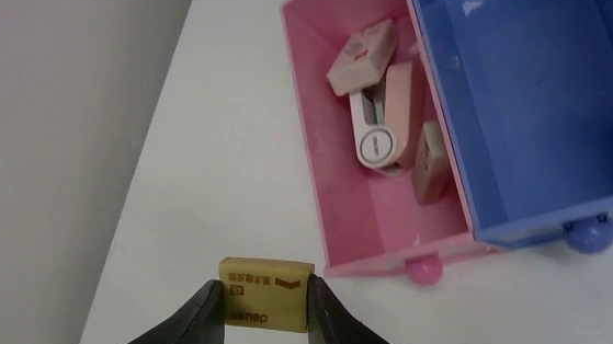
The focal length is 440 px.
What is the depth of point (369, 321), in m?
0.281
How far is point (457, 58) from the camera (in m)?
0.250
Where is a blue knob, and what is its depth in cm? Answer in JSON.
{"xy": [588, 232], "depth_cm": 17.7}
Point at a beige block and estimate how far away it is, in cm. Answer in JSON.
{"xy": [433, 162], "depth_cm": 21.1}
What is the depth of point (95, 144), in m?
0.480
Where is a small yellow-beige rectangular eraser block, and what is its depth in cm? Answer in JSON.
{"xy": [267, 290], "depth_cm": 14.4}
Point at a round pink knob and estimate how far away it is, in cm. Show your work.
Location: (423, 272)
Opposite edges: (407, 275), (442, 267)
Size in pixels = √((442 − 407)² + (275 − 267)²) = 36 px
Actual size ≈ 1.8 cm
Depth = focal length × actual size / size in pixels = 440 × 1.8 / 36 = 22.0 cm
